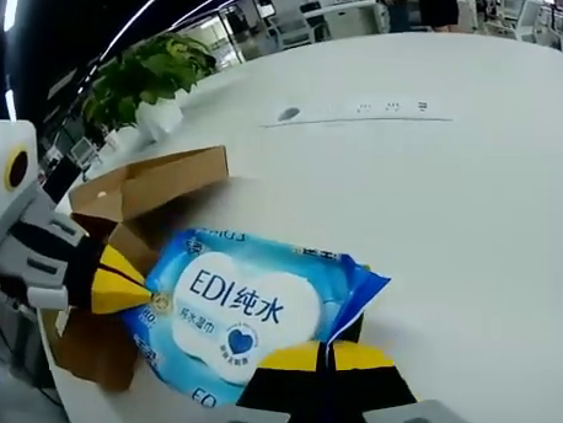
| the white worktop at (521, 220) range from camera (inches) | 5.6 |
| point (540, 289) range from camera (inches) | 4.1 |
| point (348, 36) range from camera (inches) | 93.1 |
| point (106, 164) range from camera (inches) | 36.1 |
